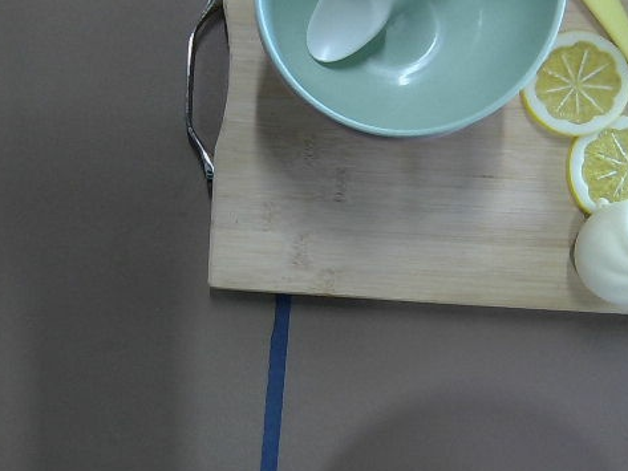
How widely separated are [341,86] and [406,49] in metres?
0.043

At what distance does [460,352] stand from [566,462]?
91 millimetres

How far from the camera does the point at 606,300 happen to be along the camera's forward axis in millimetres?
337

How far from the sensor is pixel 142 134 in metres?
0.348

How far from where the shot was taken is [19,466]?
0.349 m

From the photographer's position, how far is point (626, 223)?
328 mm

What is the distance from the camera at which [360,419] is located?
35.9cm

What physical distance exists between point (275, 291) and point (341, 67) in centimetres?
12.7

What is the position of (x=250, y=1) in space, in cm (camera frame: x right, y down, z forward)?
(-3.5, -12.8, 33.8)

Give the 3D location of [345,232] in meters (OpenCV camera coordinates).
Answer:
(0.018, -0.001, 0.347)

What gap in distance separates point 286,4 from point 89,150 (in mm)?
140

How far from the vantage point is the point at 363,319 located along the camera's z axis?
35.7cm

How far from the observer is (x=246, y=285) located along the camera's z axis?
34.4 cm

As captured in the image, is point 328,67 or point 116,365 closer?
point 328,67

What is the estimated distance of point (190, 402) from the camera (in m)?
0.353

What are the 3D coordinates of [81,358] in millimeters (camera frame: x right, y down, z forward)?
(-135, 72, 350)

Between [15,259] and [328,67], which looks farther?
[15,259]

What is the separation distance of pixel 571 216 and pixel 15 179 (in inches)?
12.48

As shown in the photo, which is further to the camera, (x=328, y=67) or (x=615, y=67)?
(x=615, y=67)

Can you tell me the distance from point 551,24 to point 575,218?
0.121 metres

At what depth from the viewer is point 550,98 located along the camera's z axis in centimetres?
34.9
